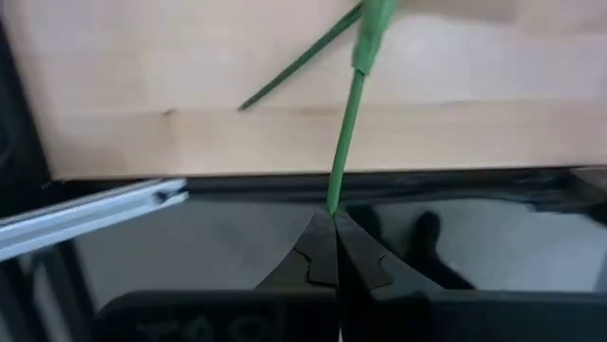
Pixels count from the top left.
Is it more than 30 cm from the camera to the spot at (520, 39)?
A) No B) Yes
A
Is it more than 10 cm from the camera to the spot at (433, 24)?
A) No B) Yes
B
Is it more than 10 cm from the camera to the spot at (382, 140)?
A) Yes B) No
A
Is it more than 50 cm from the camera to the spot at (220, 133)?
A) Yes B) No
B
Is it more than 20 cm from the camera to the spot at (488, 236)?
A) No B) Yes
B
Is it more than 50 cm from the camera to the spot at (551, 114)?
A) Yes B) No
B
